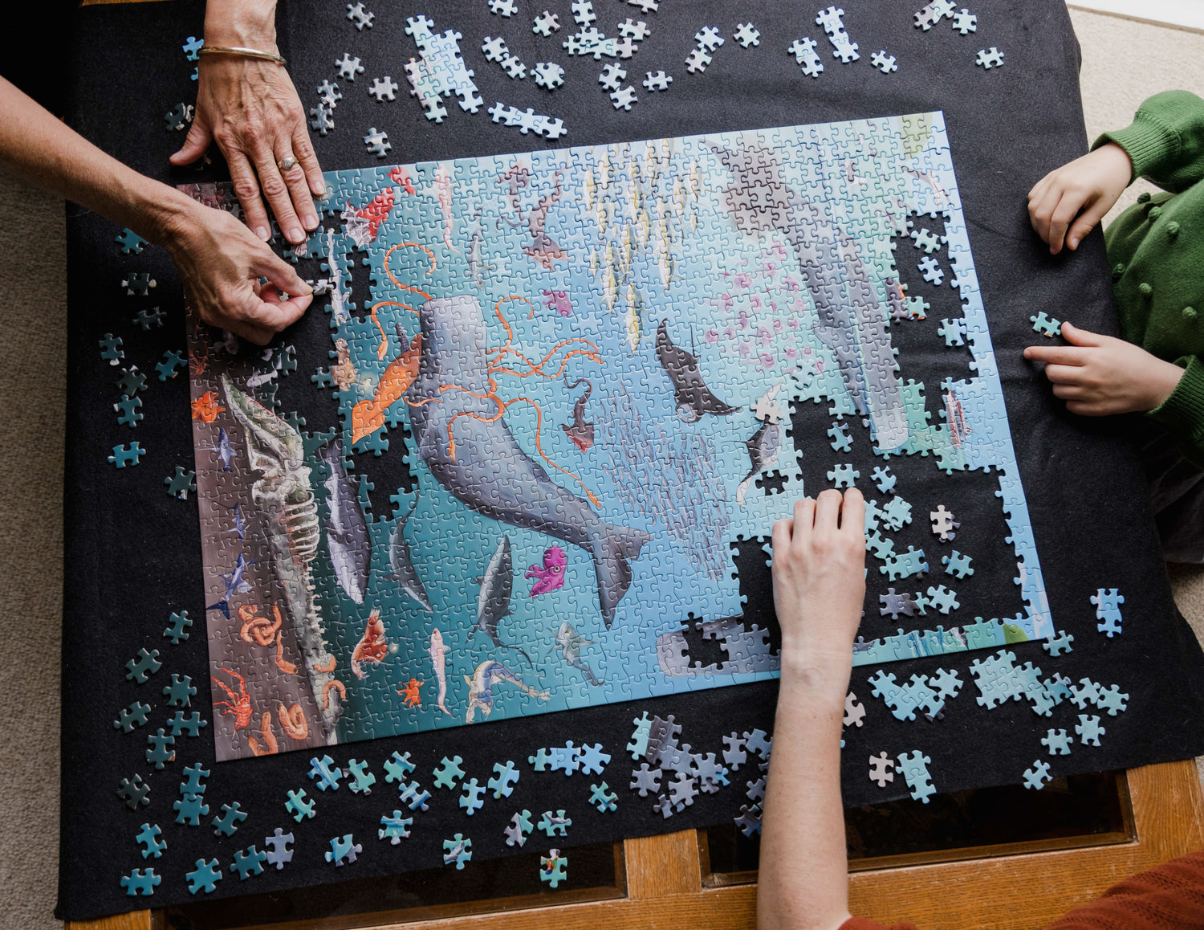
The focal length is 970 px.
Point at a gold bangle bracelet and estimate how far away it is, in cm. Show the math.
Location: (242, 53)
Endpoints: (201, 47), (286, 62)
Apparent size = √((286 − 201)² + (62 − 47)²) = 86 px
Real size ≈ 6.5 cm
Distance = focal length × real size ÷ apparent size = 970 × 6.5 ÷ 86 = 73.3 cm
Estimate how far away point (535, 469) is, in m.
0.717
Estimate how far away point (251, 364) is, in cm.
72.8
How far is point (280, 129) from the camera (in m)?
0.738
